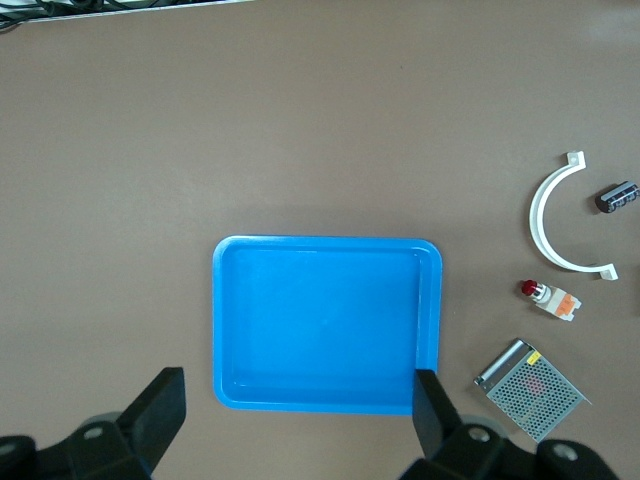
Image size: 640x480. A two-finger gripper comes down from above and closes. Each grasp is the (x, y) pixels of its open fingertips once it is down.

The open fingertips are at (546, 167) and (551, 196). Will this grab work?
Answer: Yes

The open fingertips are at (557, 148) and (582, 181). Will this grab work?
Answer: No

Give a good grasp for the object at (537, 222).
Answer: [[524, 236], [544, 230]]

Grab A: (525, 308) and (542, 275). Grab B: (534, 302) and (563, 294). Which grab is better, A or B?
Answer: A

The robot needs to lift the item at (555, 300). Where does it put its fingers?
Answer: [[536, 313], [555, 280]]

